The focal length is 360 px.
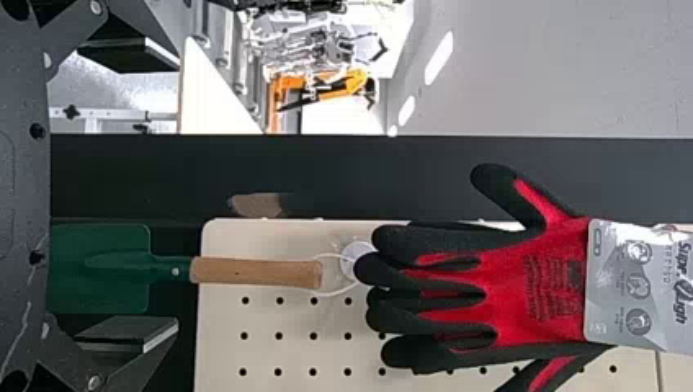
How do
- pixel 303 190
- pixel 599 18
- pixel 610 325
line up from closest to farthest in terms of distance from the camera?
1. pixel 610 325
2. pixel 303 190
3. pixel 599 18

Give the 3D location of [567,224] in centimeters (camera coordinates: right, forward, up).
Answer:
(14.0, 22.2, -1.9)

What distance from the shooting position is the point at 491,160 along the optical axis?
36.2 centimetres

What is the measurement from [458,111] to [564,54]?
2.834 ft

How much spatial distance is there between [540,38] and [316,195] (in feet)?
9.50

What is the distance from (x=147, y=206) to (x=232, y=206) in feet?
0.28

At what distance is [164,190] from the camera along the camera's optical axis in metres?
0.35

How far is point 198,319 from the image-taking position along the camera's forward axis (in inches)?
12.53

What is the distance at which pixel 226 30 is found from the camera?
233.9 centimetres

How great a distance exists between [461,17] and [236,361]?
2.95m

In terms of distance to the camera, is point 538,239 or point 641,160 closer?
point 538,239

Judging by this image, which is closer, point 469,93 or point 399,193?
point 399,193

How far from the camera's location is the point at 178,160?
0.36 meters

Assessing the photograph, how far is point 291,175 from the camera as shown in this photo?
358mm

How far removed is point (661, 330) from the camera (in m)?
0.21

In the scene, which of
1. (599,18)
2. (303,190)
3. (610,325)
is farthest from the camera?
(599,18)

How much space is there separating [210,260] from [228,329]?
86mm

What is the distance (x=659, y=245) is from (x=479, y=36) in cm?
279.7

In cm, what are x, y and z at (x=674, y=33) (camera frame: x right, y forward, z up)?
(239.3, 257.3, 118.3)

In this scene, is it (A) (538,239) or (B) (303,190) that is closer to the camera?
(A) (538,239)

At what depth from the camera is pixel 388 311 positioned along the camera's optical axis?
22.4 centimetres

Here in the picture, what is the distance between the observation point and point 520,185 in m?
0.22

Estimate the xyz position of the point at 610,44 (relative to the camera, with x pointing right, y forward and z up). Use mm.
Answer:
(1930, 2564, 1100)
